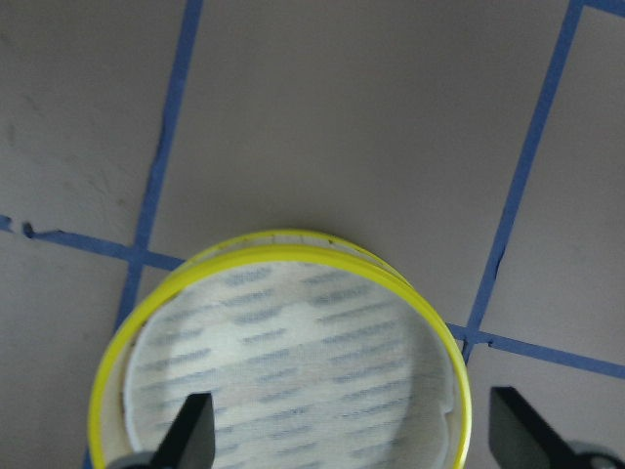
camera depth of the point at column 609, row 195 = 31 centimeters
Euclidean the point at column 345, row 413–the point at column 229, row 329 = 10 centimeters
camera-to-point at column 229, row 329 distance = 29 centimeters
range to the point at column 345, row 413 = 30 centimeters
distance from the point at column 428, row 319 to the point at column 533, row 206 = 12 centimeters
